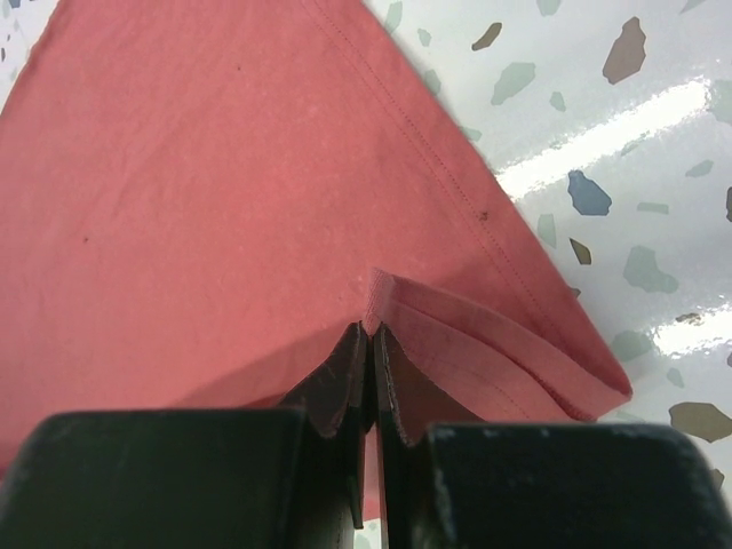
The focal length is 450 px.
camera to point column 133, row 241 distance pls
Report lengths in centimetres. approx. 30.9 cm
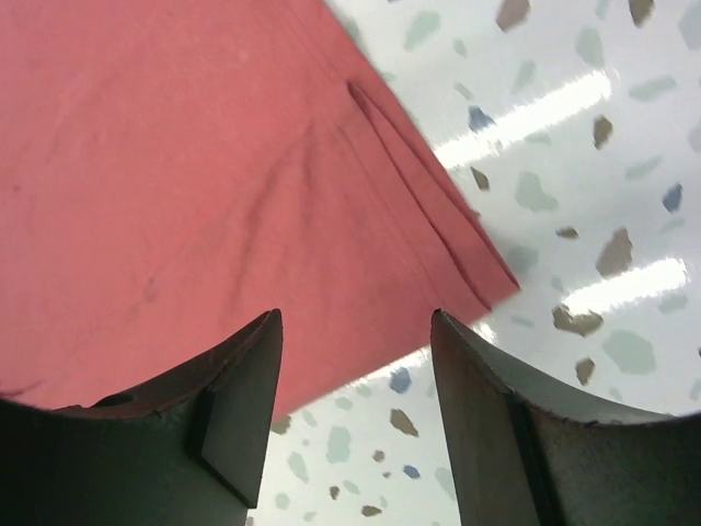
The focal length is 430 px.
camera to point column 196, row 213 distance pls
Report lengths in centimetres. approx. 26.7 cm
